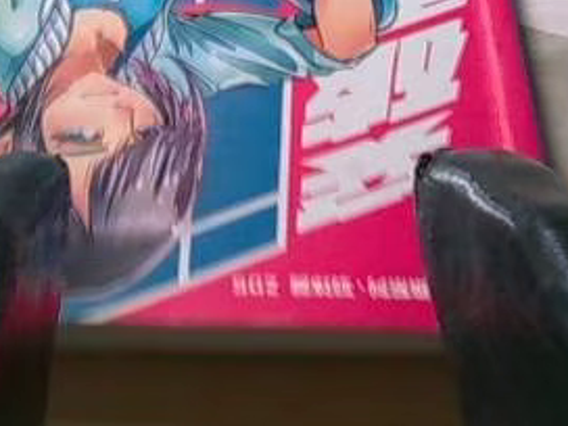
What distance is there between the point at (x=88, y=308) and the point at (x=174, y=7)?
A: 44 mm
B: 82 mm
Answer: B
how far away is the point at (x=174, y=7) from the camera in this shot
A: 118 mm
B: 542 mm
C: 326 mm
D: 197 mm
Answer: D
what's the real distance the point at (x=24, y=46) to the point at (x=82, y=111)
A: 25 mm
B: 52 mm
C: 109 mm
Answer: A
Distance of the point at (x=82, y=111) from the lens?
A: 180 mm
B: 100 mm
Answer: A
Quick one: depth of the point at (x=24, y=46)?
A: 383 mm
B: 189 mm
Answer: B
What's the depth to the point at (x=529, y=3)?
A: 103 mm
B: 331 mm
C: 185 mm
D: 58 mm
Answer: C
